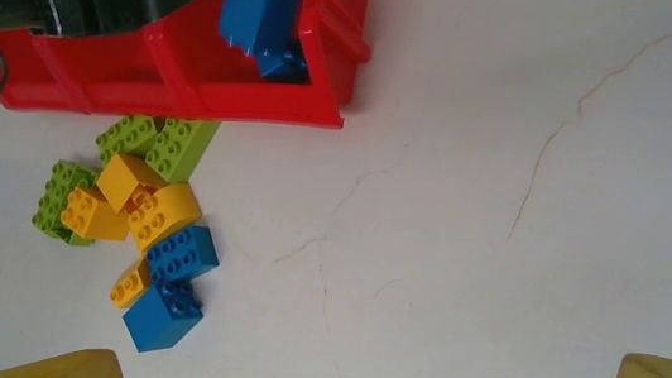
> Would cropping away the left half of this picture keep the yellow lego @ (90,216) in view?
no
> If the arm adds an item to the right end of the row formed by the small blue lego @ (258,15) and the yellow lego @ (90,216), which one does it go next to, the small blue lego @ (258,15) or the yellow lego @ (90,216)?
the small blue lego
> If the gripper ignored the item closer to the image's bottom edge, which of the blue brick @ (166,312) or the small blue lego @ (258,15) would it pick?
the small blue lego
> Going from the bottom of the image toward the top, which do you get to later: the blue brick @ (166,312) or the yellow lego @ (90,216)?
the yellow lego
